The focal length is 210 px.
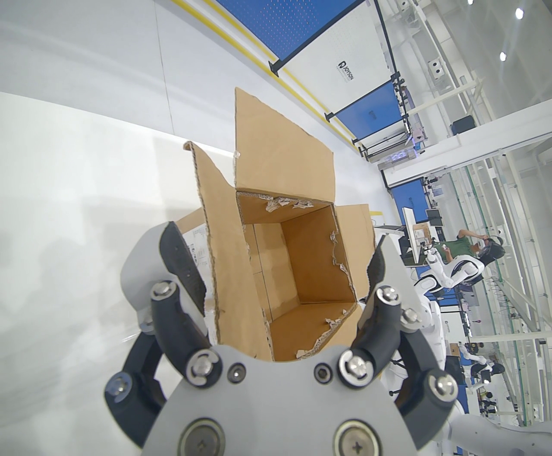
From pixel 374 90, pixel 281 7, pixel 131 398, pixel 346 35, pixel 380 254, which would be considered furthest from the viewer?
pixel 374 90

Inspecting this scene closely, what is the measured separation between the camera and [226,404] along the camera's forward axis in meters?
0.052

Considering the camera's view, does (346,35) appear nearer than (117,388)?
No

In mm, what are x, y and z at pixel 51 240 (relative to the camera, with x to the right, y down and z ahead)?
(-270, 15, 227)

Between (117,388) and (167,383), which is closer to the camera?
(117,388)

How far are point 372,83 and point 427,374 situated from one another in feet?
11.027

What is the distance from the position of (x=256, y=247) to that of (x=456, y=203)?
6.247 metres

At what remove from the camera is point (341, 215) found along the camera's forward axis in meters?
0.492

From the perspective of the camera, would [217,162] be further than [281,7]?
No

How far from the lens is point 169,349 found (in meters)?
0.066

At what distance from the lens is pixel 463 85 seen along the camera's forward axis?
4223 mm

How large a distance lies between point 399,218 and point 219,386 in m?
5.938

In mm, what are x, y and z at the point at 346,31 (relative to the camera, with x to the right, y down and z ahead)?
(646, -1907, 1887)

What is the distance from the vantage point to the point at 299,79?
238.1cm

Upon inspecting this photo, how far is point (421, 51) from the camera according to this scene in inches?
172.17

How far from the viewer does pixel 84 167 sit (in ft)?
0.889

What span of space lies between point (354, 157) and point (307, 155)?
385.1 cm

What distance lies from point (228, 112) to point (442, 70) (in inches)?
222.87

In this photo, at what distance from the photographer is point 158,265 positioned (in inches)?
3.24

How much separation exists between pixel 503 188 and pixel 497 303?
8.902 feet

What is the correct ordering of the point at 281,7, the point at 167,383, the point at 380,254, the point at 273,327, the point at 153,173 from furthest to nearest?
the point at 281,7 → the point at 273,327 → the point at 153,173 → the point at 167,383 → the point at 380,254

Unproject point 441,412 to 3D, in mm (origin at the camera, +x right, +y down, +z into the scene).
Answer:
(48, 54, 55)

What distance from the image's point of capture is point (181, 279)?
0.287 ft
